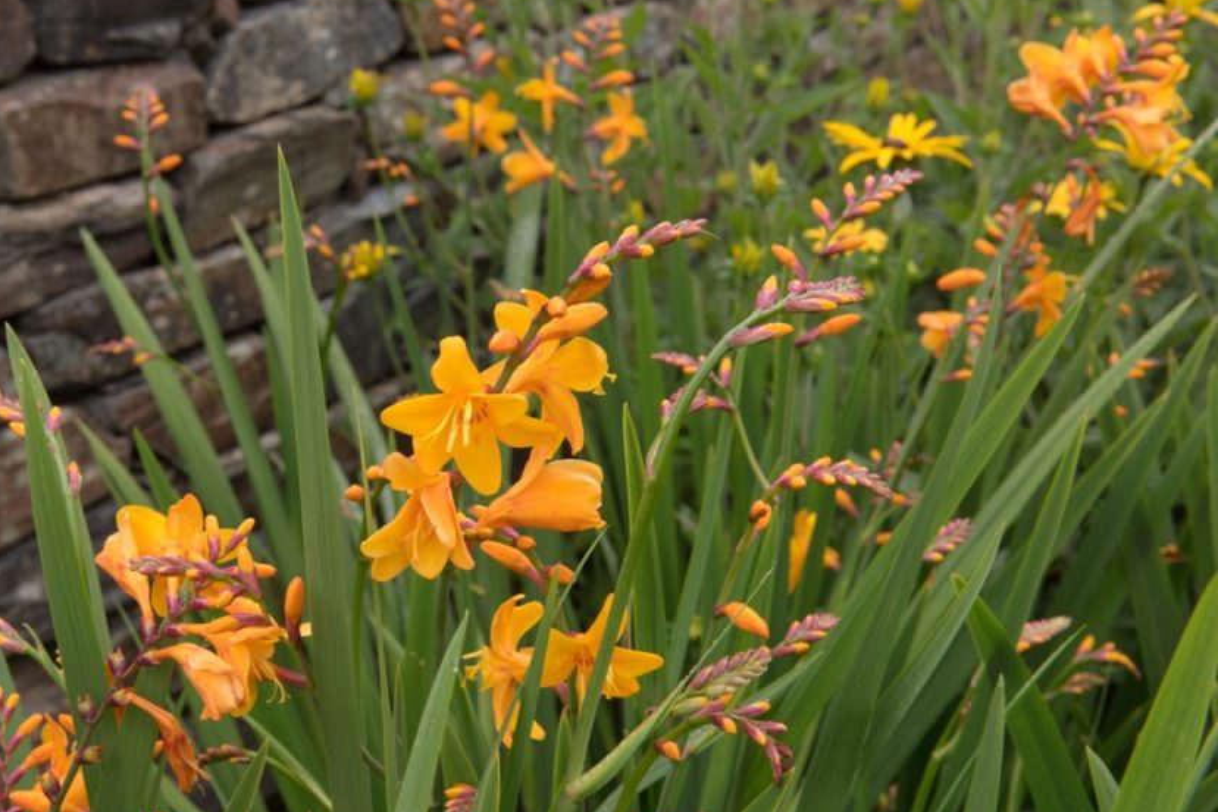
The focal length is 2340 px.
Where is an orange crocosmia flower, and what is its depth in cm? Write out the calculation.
Position in the image: (466, 422)
Edges: (398, 401), (551, 444)
Apparent size = √((551 − 398)² + (444 − 401)²) = 159 px
Real size ≈ 5.2 cm
Distance = focal length × real size / apparent size = 2340 × 5.2 / 159 = 76.5 cm
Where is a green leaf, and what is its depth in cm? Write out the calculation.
Position in the image: (166, 392)
Edges: (85, 231), (232, 519)
Apparent size = √((232 − 85)² + (519 − 231)²) = 323 px
Real size ≈ 15.6 cm
Distance = focal length × real size / apparent size = 2340 × 15.6 / 323 = 113.0 cm
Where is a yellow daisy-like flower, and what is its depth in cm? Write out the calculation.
Position in the image: (895, 143)
Edges: (832, 140), (964, 144)
Apparent size = √((964 − 832)² + (144 − 140)²) = 132 px
Real size ≈ 6.9 cm
Distance = focal length × real size / apparent size = 2340 × 6.9 / 132 = 122.3 cm
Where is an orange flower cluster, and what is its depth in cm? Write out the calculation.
Position in the image: (1114, 91)
Edges: (1020, 52), (1211, 181)
Apparent size = √((1211 − 1020)² + (181 − 52)²) = 230 px
Real size ≈ 10.8 cm
Distance = focal length × real size / apparent size = 2340 × 10.8 / 230 = 109.9 cm
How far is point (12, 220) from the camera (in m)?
1.31
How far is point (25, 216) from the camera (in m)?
1.32
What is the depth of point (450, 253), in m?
1.45
